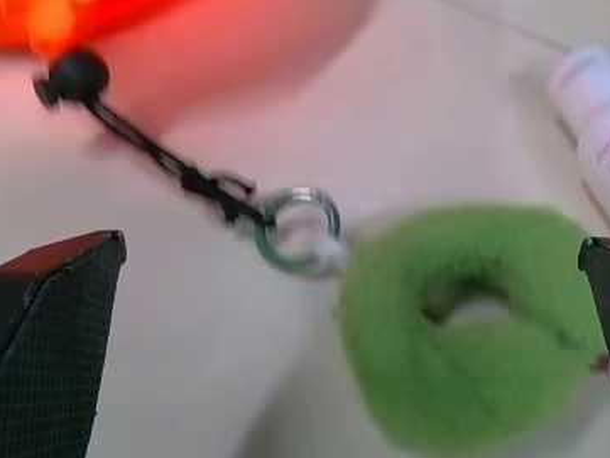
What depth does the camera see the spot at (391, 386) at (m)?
0.135
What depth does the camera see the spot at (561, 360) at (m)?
0.141
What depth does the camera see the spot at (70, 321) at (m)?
0.077
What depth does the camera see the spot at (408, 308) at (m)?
0.146
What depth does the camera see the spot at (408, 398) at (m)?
0.133
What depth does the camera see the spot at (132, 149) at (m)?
0.192
